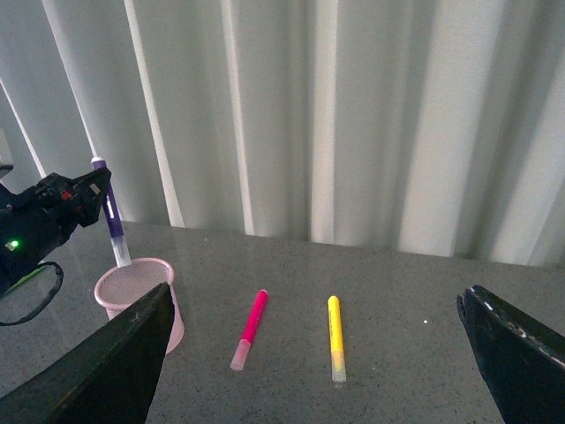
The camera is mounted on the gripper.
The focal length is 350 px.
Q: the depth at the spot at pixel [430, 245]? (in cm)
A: 61.4
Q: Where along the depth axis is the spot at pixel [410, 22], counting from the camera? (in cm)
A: 47.0
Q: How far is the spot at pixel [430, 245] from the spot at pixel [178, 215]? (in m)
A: 0.481
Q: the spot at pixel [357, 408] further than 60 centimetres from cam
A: No.
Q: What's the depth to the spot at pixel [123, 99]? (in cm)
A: 64.3
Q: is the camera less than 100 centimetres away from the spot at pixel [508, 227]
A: Yes.
